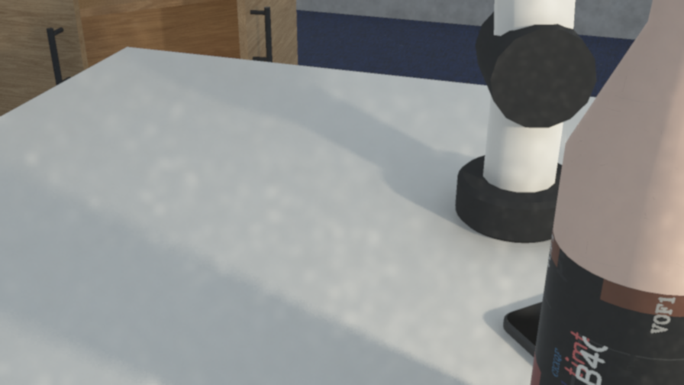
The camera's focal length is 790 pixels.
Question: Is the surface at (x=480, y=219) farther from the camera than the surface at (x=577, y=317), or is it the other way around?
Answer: surface at (x=480, y=219)

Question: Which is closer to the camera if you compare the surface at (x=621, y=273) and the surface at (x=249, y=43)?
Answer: surface at (x=621, y=273)

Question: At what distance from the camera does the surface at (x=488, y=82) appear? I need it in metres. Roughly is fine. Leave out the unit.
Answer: 0.56

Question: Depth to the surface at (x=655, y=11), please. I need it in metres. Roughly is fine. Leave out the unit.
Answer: 0.27

